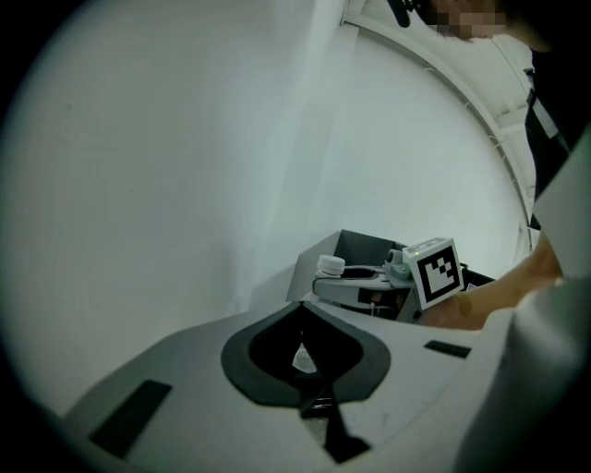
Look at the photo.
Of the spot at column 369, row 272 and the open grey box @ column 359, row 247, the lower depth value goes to the spot at column 369, row 272.
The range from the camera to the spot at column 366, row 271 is 210 mm.
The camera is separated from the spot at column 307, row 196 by 568 mm.
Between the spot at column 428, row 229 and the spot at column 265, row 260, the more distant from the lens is the spot at column 428, row 229.
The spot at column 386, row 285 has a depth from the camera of 150 mm.
